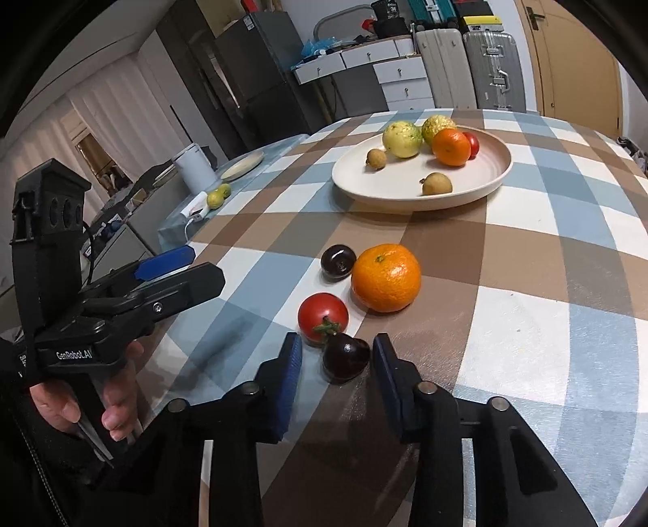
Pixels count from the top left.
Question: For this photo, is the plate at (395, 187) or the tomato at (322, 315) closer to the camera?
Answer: Measured from the camera, the closer of the plate at (395, 187) and the tomato at (322, 315) is the tomato.

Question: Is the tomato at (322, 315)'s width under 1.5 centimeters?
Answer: No.

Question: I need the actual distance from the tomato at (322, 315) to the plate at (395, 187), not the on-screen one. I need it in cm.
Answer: A string stretched from the tomato at (322, 315) to the plate at (395, 187) would measure 20.6 centimeters.

